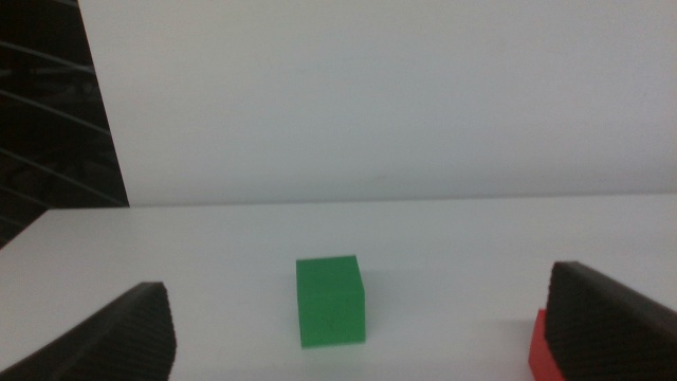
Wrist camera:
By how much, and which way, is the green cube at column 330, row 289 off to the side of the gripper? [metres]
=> Left 0.010 metres
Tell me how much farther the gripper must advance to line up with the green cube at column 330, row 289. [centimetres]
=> 19.6 centimetres
